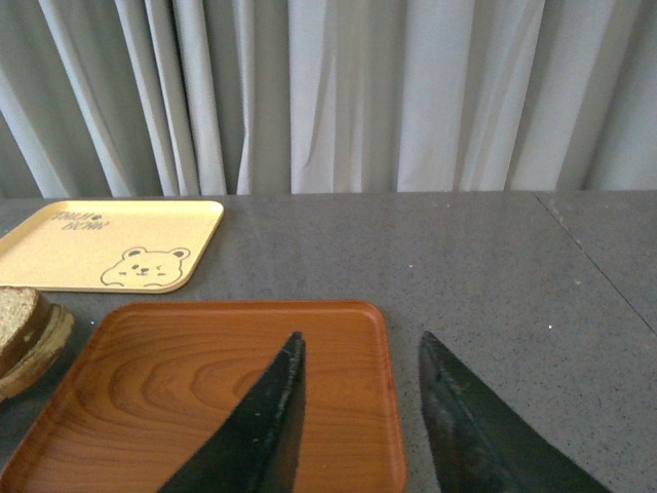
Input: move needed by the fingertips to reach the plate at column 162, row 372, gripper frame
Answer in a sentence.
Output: The fingertips need to go 17.0 cm left, 23.1 cm down and 20.8 cm forward.
